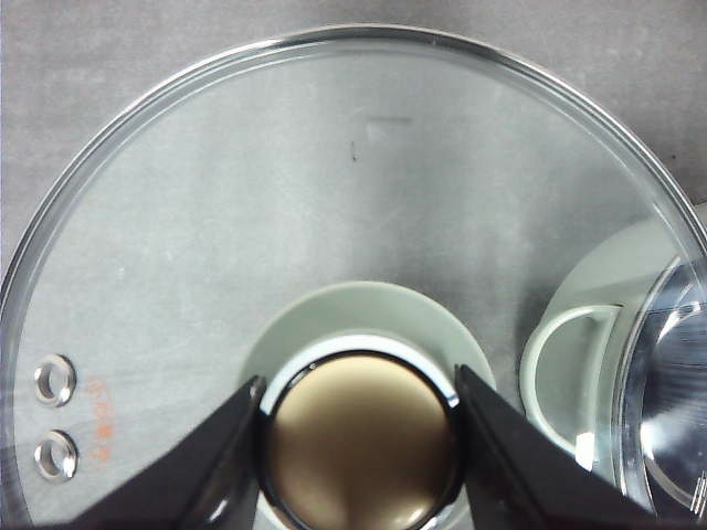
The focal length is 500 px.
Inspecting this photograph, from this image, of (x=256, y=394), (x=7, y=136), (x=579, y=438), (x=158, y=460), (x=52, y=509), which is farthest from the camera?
(x=7, y=136)

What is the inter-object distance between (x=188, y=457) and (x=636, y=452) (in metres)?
0.21

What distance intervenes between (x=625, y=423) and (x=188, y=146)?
341 mm

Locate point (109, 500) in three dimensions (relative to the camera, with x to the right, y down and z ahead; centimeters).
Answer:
(-3.9, 3.6, 7.6)

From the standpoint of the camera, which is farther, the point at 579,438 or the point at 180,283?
the point at 180,283

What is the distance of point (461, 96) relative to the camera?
0.39 meters

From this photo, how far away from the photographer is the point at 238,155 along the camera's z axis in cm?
38.6

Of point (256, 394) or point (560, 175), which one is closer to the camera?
point (256, 394)

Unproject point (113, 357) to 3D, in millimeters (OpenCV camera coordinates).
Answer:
(-188, 69, 372)

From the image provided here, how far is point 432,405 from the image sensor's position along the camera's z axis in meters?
0.10

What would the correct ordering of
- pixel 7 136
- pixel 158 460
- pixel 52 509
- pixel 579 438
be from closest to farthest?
pixel 158 460 < pixel 579 438 < pixel 52 509 < pixel 7 136

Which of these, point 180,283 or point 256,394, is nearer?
point 256,394

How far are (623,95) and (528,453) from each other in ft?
1.21

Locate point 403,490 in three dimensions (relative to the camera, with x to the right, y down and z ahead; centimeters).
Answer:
(0.7, 4.4, 9.9)

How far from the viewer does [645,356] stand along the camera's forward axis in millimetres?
230

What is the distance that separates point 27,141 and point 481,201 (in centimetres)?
35.3

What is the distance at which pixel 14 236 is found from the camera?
384mm

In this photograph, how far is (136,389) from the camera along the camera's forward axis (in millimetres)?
369

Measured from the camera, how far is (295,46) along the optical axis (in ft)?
0.57

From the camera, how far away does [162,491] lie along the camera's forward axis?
3.05 inches

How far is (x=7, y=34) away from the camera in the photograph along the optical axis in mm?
401

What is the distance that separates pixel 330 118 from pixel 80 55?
8.10 inches

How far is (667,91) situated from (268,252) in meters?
0.32
